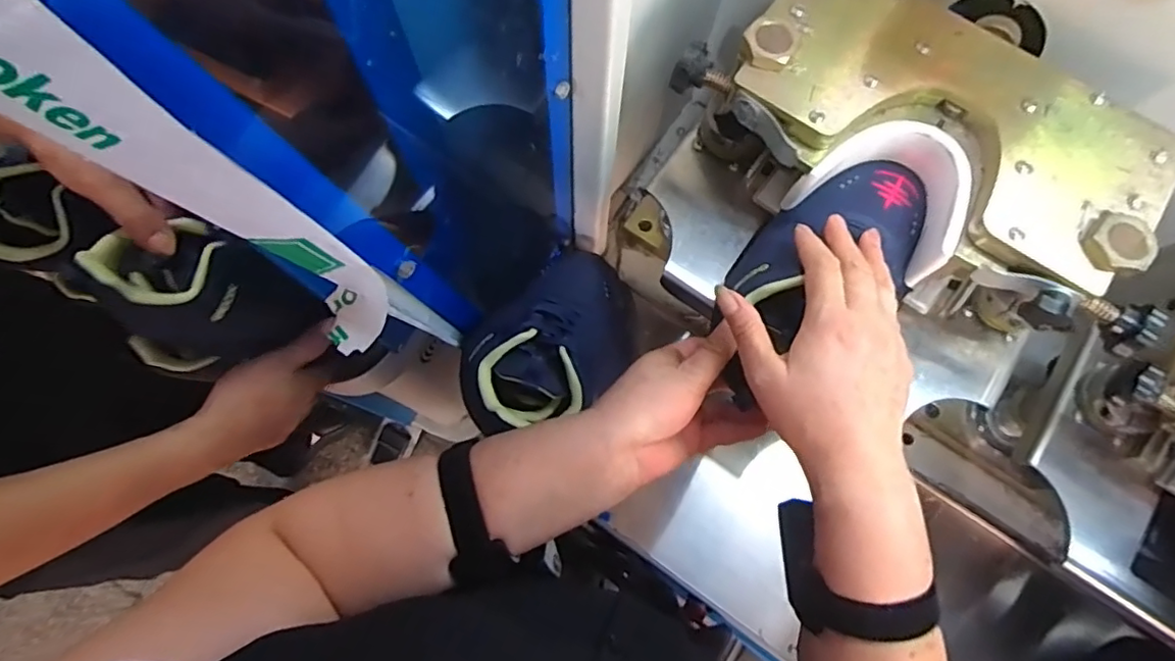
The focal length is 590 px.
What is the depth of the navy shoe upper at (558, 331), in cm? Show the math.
Edge pixels: (471, 419), (625, 284)
Physical size ~ 17.3 cm
Apparent size = sqrt((625 - 471)**2 + (419 - 284)**2) = 205 px
Distance from the camera = focal length * physical size / apparent size = 590 * 17.3 / 205 = 49.8 cm
